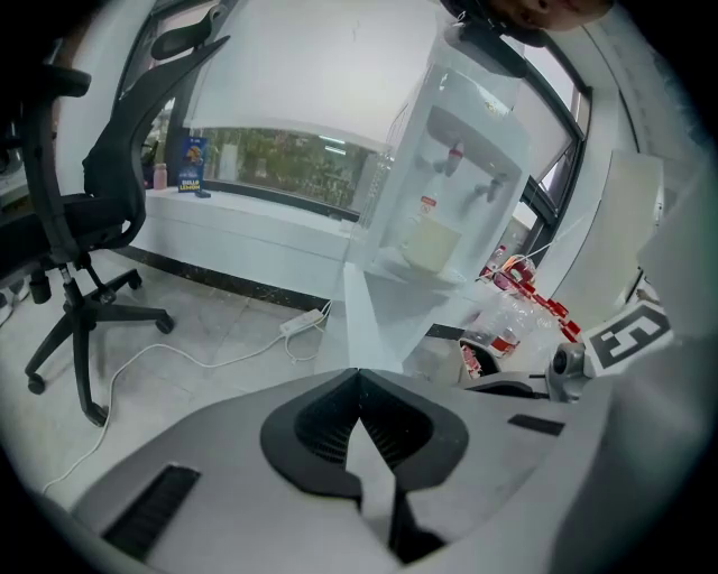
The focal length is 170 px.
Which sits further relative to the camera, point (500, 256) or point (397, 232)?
point (500, 256)

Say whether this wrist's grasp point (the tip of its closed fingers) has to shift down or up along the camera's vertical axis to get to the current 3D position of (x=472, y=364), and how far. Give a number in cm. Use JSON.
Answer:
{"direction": "down", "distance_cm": 24.2}

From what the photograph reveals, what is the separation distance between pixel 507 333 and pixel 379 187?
34.64 inches

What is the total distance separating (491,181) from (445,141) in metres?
0.118

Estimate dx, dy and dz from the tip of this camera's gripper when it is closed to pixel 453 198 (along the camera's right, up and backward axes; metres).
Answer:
(0.194, 0.237, -0.196)

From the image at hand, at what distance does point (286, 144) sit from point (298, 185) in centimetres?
23.8

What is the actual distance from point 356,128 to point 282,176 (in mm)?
459

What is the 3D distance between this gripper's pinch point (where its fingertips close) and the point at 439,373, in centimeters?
63.3

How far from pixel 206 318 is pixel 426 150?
860mm

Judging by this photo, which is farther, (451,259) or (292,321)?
(292,321)

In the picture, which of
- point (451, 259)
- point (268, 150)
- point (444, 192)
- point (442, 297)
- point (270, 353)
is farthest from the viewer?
point (268, 150)

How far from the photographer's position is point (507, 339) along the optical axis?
64.8 centimetres

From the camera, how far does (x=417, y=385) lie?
0.080 m

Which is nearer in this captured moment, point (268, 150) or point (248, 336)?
point (248, 336)

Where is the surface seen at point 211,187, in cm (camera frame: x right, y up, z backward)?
(-79.5, 53.6, -67.2)

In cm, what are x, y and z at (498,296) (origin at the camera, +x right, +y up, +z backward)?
(74.1, -5.5, -74.1)

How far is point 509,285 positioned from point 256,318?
137.1 cm

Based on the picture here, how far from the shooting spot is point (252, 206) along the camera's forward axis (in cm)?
59.4

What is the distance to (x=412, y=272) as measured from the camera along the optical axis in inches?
13.15

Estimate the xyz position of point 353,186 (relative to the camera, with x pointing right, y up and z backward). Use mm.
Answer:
(-21, 539, -839)

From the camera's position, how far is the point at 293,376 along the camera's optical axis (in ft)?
1.601

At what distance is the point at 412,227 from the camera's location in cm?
30.0

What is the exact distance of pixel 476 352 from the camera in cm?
57.0

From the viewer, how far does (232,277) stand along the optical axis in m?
0.646

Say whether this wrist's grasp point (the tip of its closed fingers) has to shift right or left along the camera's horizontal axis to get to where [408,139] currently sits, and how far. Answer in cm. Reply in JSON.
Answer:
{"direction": "right", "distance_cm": 7.8}

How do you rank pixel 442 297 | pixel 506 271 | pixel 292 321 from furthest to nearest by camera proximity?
pixel 506 271 → pixel 292 321 → pixel 442 297

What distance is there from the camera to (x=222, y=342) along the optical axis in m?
0.485
